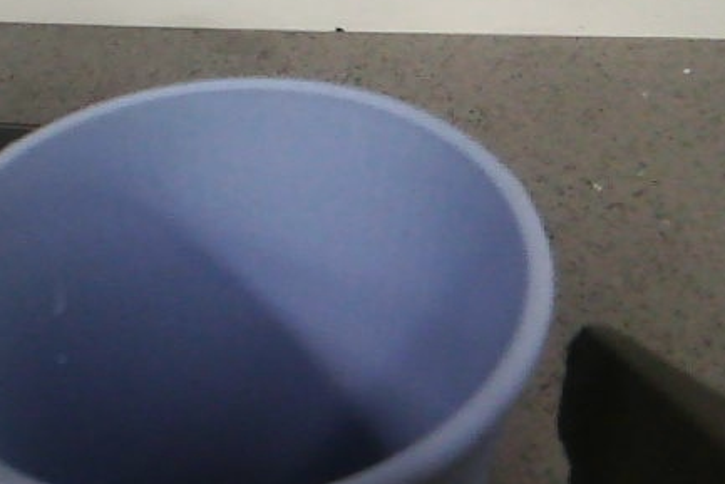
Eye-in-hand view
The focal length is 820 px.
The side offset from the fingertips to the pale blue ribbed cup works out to 8 mm left.
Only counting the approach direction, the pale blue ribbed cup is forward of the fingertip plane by 30 mm.
